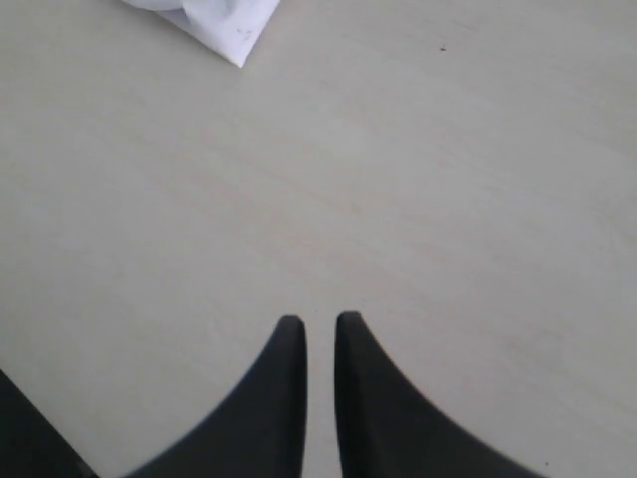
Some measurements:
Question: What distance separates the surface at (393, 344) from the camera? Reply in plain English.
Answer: Roughly 30.8 centimetres.

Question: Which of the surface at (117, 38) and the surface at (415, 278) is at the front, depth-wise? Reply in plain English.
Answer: The closer one is the surface at (415, 278).

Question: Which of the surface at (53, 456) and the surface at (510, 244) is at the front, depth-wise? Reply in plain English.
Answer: The surface at (510, 244), by the look of it.

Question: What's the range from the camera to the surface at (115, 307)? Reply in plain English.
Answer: 37.3 centimetres, roughly.

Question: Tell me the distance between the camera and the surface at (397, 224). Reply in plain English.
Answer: Looks like 32.8 centimetres.

